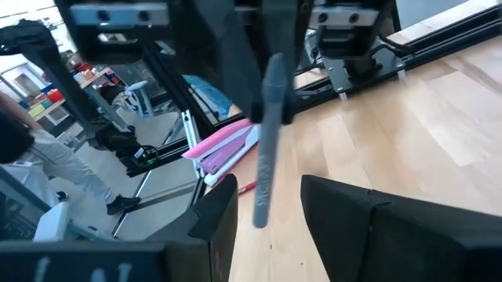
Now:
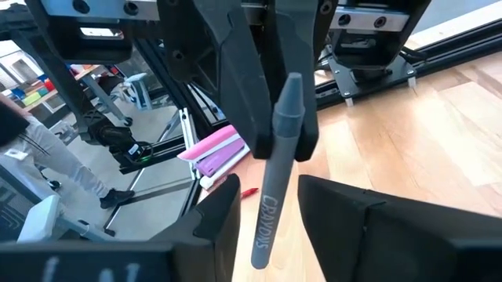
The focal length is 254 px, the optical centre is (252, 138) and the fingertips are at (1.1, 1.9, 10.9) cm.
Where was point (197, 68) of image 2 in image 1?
[201, 63]
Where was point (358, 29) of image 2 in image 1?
[335, 25]
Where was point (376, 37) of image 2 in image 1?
[353, 31]
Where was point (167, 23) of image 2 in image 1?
[175, 26]
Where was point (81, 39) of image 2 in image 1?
[99, 45]
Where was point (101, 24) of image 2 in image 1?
[118, 30]
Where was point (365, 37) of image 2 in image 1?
[343, 32]
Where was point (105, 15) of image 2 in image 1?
[122, 22]
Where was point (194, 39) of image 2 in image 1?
[198, 38]
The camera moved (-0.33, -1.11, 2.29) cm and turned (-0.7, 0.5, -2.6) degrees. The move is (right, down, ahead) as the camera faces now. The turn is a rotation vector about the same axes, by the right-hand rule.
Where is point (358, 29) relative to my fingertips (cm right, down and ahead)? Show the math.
Same point in image 1: (335, 25)
Lens distortion: small
With the camera's turn undone = (335, 25) rotated by (0.7, -0.5, 2.6) degrees = (338, 25)
Shift in x = 338 - 358 = -20 px
Pixels from centre = 338 - 252 = 86 px
Depth = (focal length × move right - pixels from centre × move ahead) / shift = (254 × (-0.33) - 86 × 2.29) / (-20) = (-83.82 - 196.94) / (-20) = -280.76 / (-20) = 14.0 cm
Right of the camera = (x - centre x) × depth / focal length = (358 - 252) × 14.0 / 254 = 5.8 cm
Down from the camera = (y - centre y) × depth / focal length = (29 - 138) × 14.0 / 254 = -6.0 cm
From the fingertips = (right, down, depth) - fingertips = (5.8, -6.0, 14.0) - (1.1, 1.9, 10.9) = (4.7, -7.9, 3.1) cm
Between the fingers? no
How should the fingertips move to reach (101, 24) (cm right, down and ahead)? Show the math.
Same point in image 1: (118, 30)
Lens distortion: small
With the camera's turn undone = (118, 30) rotated by (0.7, -0.5, 2.6) degrees = (120, 20)
Shift in x = 120 - 101 = 19 px
Pixels from centre = 120 - 252 = -132 px
Depth = (focal length × move right - pixels from centre × move ahead) / shift = (254 × (-0.33) - (-132) × 2.29) / 19 = (-83.82 - (-302.28)) / 19 = 218.46 / 19 = 11.5 cm
Right of the camera = (x - centre x) × depth / focal length = (101 - 252) × 11.5 / 254 = -6.8 cm
Down from the camera = (y - centre y) × depth / focal length = (24 - 138) × 11.5 / 254 = -5.2 cm
From the fingertips = (right, down, depth) - fingertips = (-6.8, -5.2, 11.5) - (1.1, 1.9, 10.9) = (-7.9, -7.1, 0.6) cm
Between the fingers? no
